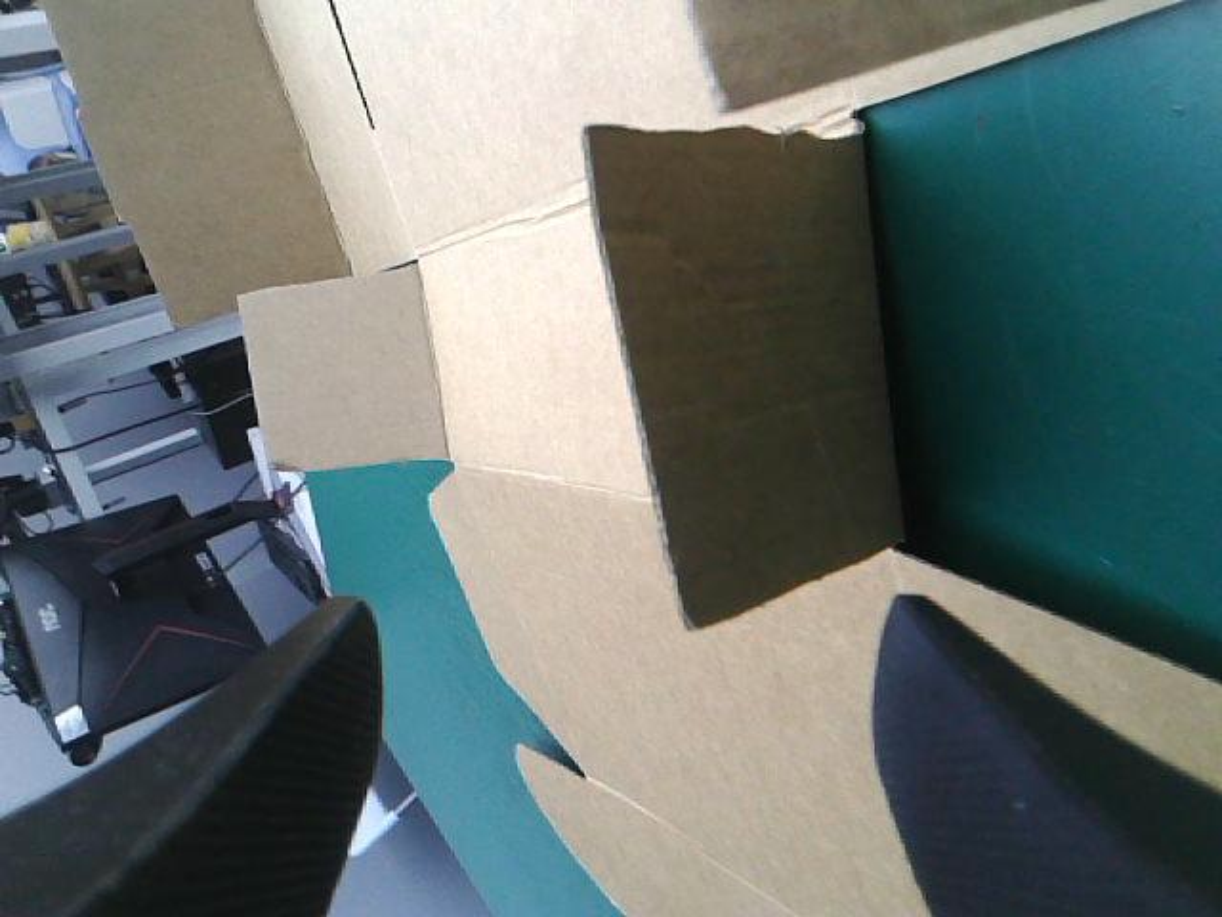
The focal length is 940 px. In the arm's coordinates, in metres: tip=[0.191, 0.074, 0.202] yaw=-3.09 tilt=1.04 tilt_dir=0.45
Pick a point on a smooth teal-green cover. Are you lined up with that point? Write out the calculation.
Smooth teal-green cover: pixel (1045, 186)
Going straight down, the gripper lands at: (1173, 381)
Gap right in the picture ≈ -0.036 m
Gap up in the picture ≈ 0.023 m
Picture right, in the arm's axes = (cos(yaw), sin(yaw)) = (cos(-3.09), sin(-3.09)) = (-0.999, -0.052)
Picture up, in the arm's axes = (-sin(yaw), cos(yaw)) = (0.052, -0.999)
Move = gap right × picture right + gap up × picture up = -0.036 × (-0.999, -0.052) + 0.023 × (0.052, -0.999) = (0.037, -0.021) m
Target = tip + move = (0.191, 0.074) + (0.037, -0.021) = (0.228, 0.053) m
Distance to move = √(0.037² + (-0.021)²) = 0.043 m
Lined up (within 0.02 m)? 0.043 ≥ 0.02, so no
